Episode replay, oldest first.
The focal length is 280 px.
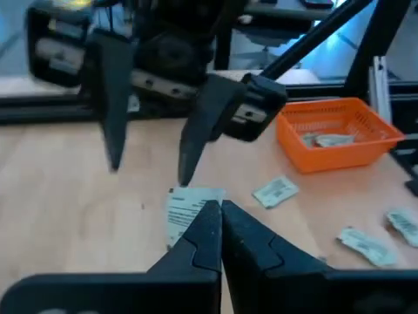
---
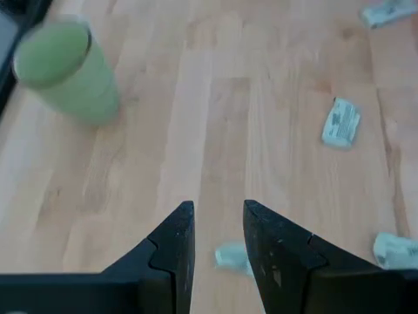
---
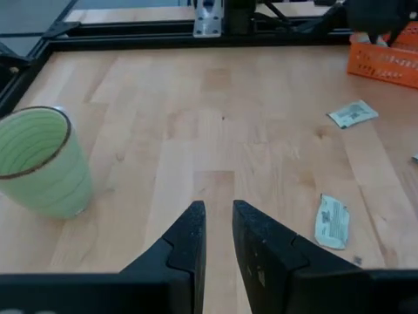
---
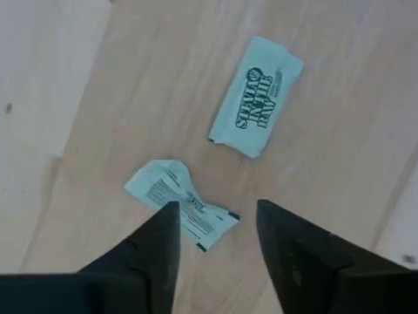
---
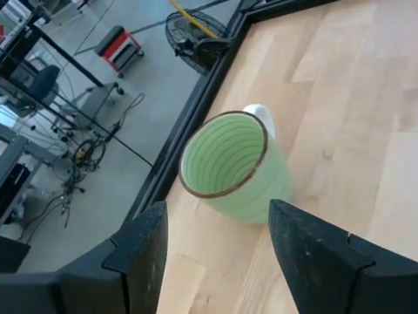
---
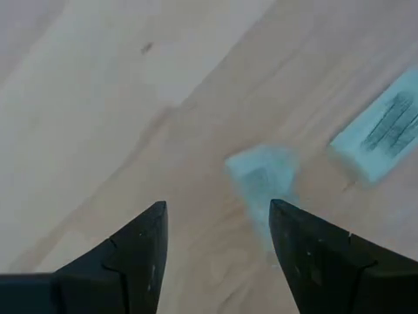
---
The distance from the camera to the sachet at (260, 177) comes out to 6.1 inches.
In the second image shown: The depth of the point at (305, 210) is 11.1 inches.
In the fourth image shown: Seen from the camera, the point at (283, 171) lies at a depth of 6.4 inches.
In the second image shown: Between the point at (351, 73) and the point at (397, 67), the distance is 2.0 inches.
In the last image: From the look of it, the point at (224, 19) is 6.1 inches from the camera.
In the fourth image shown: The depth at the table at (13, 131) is 5.8 inches.
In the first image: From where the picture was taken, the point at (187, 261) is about 2.4 inches away.
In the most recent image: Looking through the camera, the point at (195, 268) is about 6.2 inches away.
